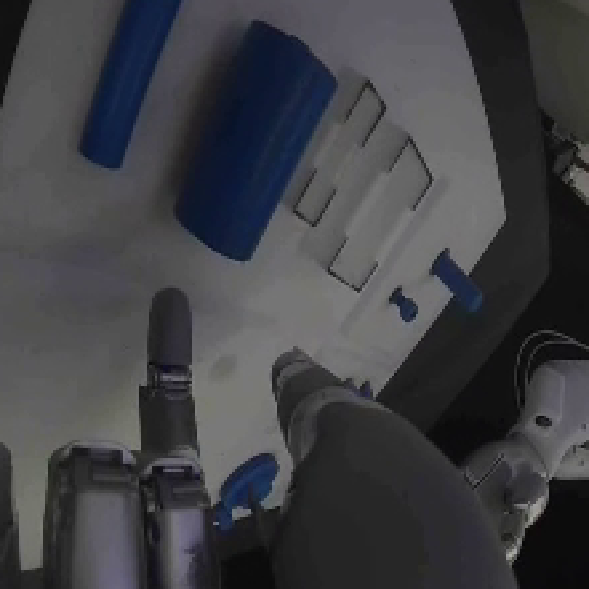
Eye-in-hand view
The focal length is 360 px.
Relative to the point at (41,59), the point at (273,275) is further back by 10.5 cm.
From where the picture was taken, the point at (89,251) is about 11.7 cm away.
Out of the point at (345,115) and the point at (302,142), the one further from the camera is the point at (345,115).
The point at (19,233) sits 9.7 cm from the camera.
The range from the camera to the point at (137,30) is 8.6 cm.
